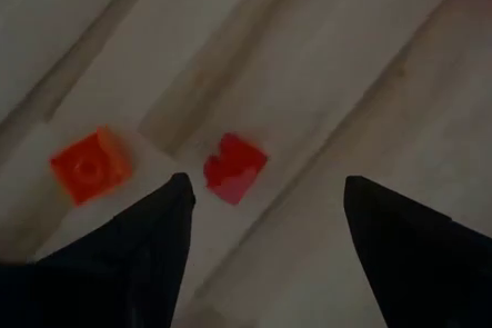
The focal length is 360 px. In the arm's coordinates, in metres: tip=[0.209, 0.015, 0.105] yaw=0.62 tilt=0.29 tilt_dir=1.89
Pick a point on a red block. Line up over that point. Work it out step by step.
Red block: pixel (236, 166)
Spot straight below the gripper: (247, 156)
Error right in the picture ~ -0.007 m
Error up in the picture ~ -0.005 m
Picture right, in the arm's axes = (cos(yaw), sin(yaw)) = (cos(0.62), sin(0.62)) = (0.814, 0.581)
Picture up, in the arm's axes = (-sin(yaw), cos(yaw)) = (-0.581, 0.814)
Move = error right * picture right + error up * picture up = -0.007 * (0.814, 0.581) + (-0.005) * (-0.581, 0.814) = (-0.003, -0.008) m
Target = tip + move = (0.209, 0.015) + (-0.003, -0.008) = (0.206, 0.007) m
Length of the move = sqrt((-0.003)**2 + (-0.008)**2) = 0.009 m
Lined up to begin with (within 0.02 m)? 0.009 < 0.02, so yes
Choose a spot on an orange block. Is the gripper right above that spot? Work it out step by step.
Orange block: pixel (91, 164)
Spot straight below the gripper: (247, 156)
Error right in the picture ~ -0.083 m
Error up in the picture ~ -0.003 m
Picture right, in the arm's axes = (cos(yaw), sin(yaw)) = (cos(0.62), sin(0.62)) = (0.814, 0.581)
Picture up, in the arm's axes = (-sin(yaw), cos(yaw)) = (-0.581, 0.814)
Move = error right * picture right + error up * picture up = -0.083 * (0.814, 0.581) + (-0.003) * (-0.581, 0.814) = (-0.066, -0.051) m
Target = tip + move = (0.209, 0.015) + (-0.066, -0.051) = (0.143, -0.036) m
Length of the move = sqrt((-0.066)**2 + (-0.051)**2) = 0.083 m
Lined up (within 0.02 m)? 0.083 >= 0.02, so no
